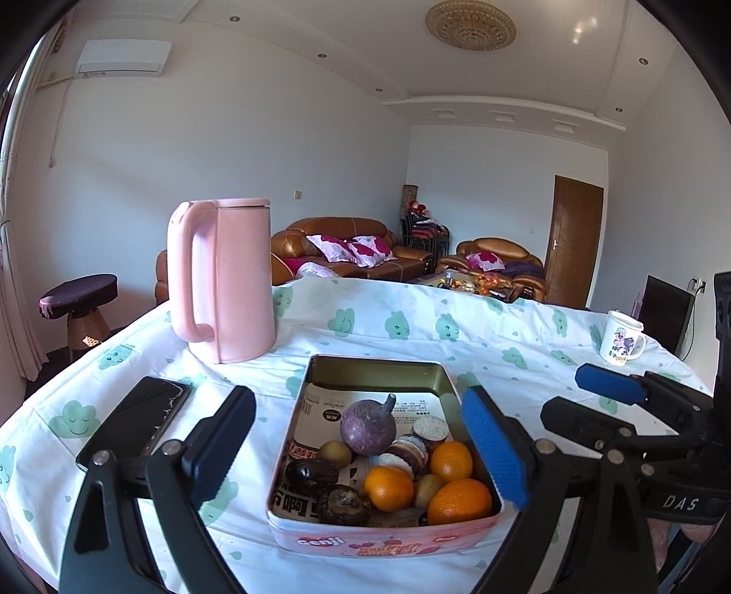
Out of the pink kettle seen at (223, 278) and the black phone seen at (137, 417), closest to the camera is the black phone.
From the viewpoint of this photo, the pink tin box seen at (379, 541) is 12 centimeters away.
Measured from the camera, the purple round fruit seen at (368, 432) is 21 centimeters away.
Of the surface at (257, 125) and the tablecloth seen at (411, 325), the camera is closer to the tablecloth seen at (411, 325).
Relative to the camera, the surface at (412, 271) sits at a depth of 325 centimeters.
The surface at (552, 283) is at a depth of 359 centimeters.
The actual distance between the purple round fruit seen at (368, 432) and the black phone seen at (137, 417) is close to 23 centimeters.
